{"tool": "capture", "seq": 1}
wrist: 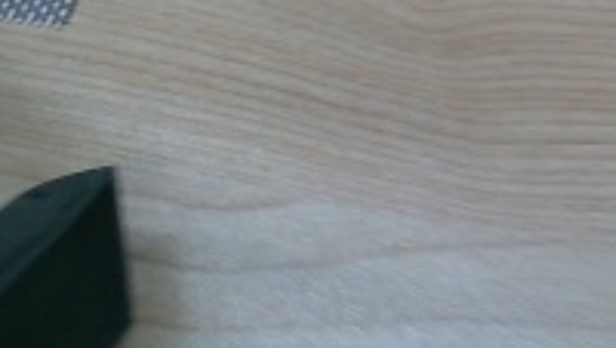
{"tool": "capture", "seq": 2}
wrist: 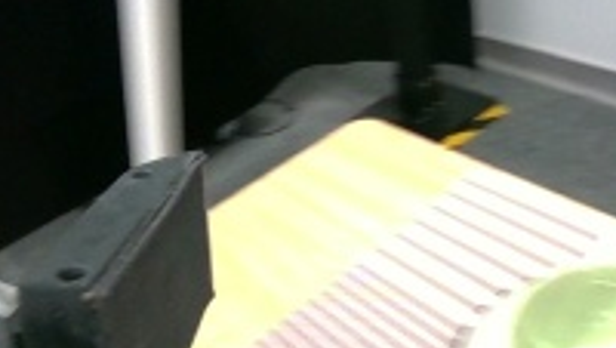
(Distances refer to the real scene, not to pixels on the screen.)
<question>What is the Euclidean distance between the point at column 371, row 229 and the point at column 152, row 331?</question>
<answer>50.9 centimeters</answer>
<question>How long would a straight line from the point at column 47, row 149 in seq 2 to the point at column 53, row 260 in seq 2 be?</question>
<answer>151.7 centimeters</answer>
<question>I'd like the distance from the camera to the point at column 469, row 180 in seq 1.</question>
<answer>10.5 centimeters</answer>
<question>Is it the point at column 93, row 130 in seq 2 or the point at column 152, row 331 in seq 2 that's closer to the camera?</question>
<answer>the point at column 152, row 331 in seq 2</answer>
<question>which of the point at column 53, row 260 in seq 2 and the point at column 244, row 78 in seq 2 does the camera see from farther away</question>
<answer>the point at column 244, row 78 in seq 2</answer>
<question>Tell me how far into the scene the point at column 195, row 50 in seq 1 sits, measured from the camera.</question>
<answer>12.0 centimeters</answer>
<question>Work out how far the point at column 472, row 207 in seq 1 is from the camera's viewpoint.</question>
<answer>10.4 centimeters</answer>
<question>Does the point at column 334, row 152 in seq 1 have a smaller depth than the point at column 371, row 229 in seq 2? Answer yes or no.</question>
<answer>yes</answer>
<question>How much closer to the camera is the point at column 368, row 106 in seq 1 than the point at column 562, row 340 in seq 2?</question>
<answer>28.1 centimeters</answer>
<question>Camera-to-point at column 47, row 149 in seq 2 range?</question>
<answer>149.2 centimeters</answer>
